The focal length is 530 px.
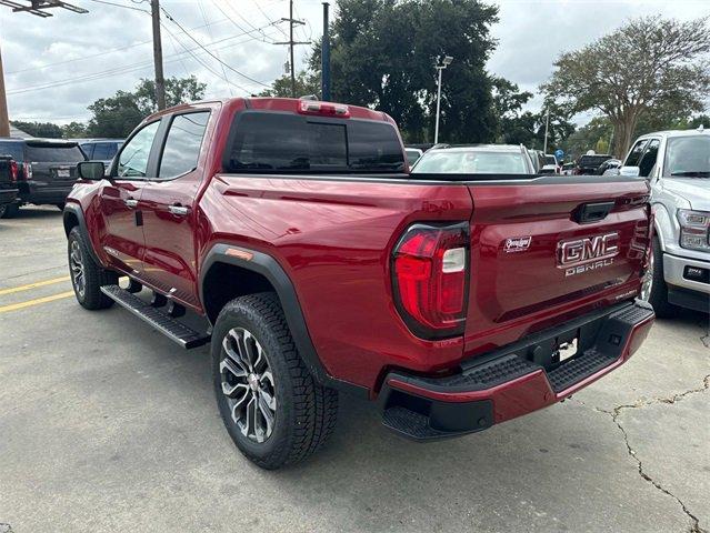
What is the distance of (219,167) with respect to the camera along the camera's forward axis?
3050 mm

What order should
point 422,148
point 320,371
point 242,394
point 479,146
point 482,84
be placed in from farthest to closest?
point 482,84 > point 422,148 > point 479,146 > point 242,394 > point 320,371

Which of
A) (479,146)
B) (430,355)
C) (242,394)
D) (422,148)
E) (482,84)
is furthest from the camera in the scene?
(482,84)

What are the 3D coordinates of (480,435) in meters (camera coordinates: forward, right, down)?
(3.04, 0.72, 0.97)

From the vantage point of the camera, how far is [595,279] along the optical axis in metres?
2.56

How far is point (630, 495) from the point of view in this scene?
8.27ft

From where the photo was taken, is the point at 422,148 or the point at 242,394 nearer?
the point at 242,394

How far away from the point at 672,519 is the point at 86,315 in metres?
4.96

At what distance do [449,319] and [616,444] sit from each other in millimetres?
1740

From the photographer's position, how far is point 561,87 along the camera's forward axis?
36890 mm

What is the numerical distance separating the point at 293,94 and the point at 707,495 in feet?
123

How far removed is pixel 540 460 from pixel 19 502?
2.55m

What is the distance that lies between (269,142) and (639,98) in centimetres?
3683

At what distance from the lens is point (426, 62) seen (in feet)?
126

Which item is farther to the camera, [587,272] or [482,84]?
[482,84]

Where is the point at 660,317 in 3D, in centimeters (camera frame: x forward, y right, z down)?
(521, 301, 50)

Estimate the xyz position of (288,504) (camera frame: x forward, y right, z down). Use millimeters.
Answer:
(2424, -305, 1092)

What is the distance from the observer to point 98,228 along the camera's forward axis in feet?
15.2

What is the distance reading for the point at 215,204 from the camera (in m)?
2.89

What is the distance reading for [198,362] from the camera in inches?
160

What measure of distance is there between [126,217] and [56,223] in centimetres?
926

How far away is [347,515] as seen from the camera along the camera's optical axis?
2.35 meters

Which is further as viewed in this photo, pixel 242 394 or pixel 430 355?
pixel 242 394
